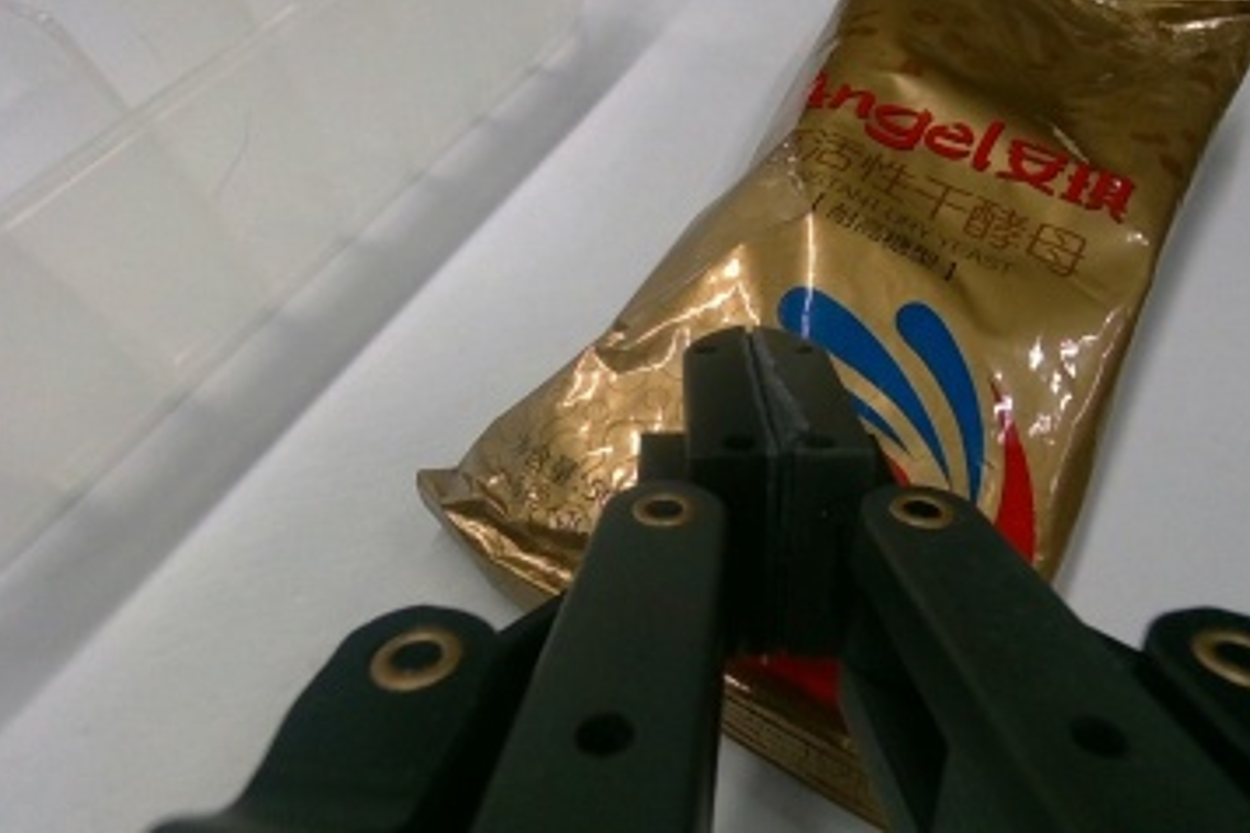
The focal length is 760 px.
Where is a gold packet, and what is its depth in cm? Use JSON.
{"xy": [933, 292], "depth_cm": 11.5}
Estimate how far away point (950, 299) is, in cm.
11.5
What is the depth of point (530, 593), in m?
0.111
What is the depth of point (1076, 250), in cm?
12.0
